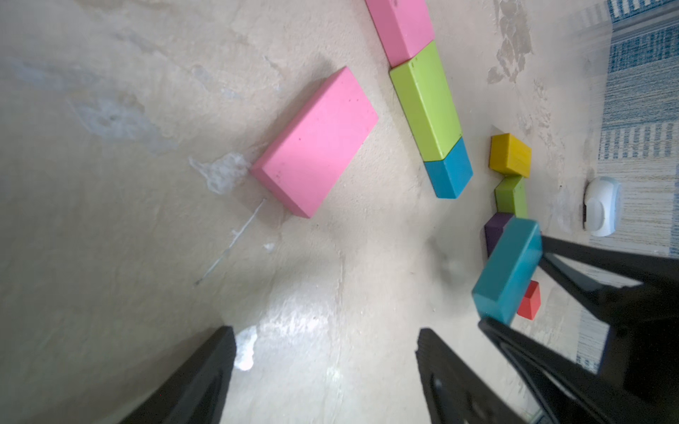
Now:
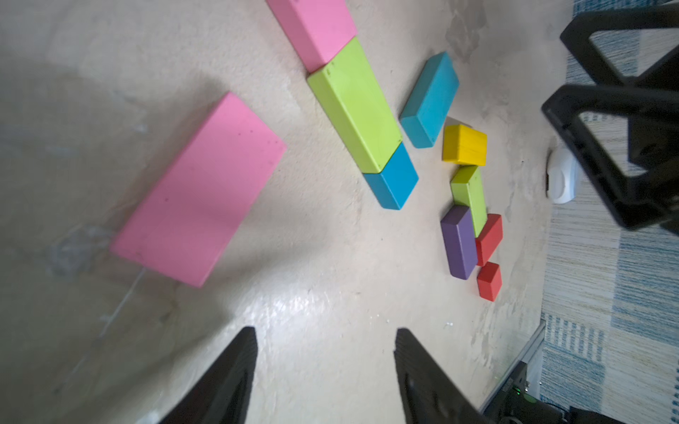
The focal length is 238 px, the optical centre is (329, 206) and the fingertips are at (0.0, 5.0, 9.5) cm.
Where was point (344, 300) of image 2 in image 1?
[400, 276]
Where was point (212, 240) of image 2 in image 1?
[322, 182]
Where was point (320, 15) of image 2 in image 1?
[410, 19]
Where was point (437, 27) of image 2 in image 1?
[490, 47]
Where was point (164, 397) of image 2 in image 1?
[262, 316]
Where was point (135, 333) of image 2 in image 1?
[251, 252]
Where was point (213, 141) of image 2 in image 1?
[332, 101]
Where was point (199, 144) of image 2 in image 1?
[324, 101]
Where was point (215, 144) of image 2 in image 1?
[333, 104]
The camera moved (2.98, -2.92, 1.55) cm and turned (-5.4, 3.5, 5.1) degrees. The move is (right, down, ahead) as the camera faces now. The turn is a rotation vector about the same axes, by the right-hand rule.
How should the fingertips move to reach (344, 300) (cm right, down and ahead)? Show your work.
In image 1: (400, 276)
Lens distortion: small
Corrected for the turn = (400, 276) rotated by (5.4, -3.5, -5.1) degrees = (388, 246)
Parallax in y = 246 − 300 = -54 px
Pixels from centre = 246 − 206 = 40 px
Depth = (focal length × move down − pixels from centre × move ahead) / parallax = (238 × (-2.92) − 40 × 1.55) / (-54) = (-694.96 − 62) / (-54) = -756.96 / (-54) = 14.0 cm
Right of the camera ≈ 0.9 cm
Down from the camera ≈ 5.2 cm
Offset = (right, down, depth) − fingertips = (0.9, 5.2, 14.0) − (0.0, 5.0, 9.5) = (0.9, 0.2, 4.5) cm
Between the fingers? no
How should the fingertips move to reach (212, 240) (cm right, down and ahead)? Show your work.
In image 1: (322, 182)
Lens distortion: small
Corrected for the turn = (322, 182) rotated by (5.4, -3.5, -5.1) degrees = (304, 160)
Parallax in x = 304 − 212 = 92 px
Pixels from centre = 304 − 329 = -25 px
Depth = (focal length × move right − pixels from centre × move ahead) / parallax = (238 × 2.98 − (-25) × 1.55) / 92 = (709.24 − (-38.75)) / 92 = 747.99 / 92 = 8.1 cm
Right of the camera = (x − centre x) × depth / focal length = (212 − 329) × 8.1 / 238 = -4.0 cm
Down from the camera = (y − centre y) × depth / focal length = (240 − 206) × 8.1 / 238 = 1.2 cm
Offset = (right, down, depth) − fingertips = (-4.0, 1.2, 8.1) − (0.0, 5.0, 9.5) = (-4.0, -3.8, -1.4) cm
Between the fingers? no
